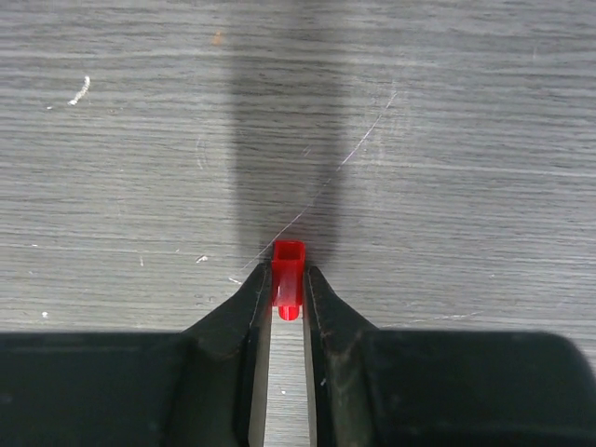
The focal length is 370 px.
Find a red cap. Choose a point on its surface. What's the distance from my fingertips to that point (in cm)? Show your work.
Where the fingertips would meet: pixel (287, 271), depth ≈ 14.9 cm
Red cap: pixel (289, 261), depth ≈ 13.6 cm
Forward = object depth - fingertip depth = 13.6 - 14.9 = -1.3 cm
Right of the fingertips ≈ 0.1 cm
Down from the fingertips ≈ -0.5 cm
Straight-line distance = sqrt(forward^2 + right^2 + down^2) = sqrt((-1.3)^2 + 0.1^2 + (-0.5)^2) = 1.4 cm
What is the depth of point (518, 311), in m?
0.162
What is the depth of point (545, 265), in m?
0.148
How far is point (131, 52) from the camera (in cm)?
10.8
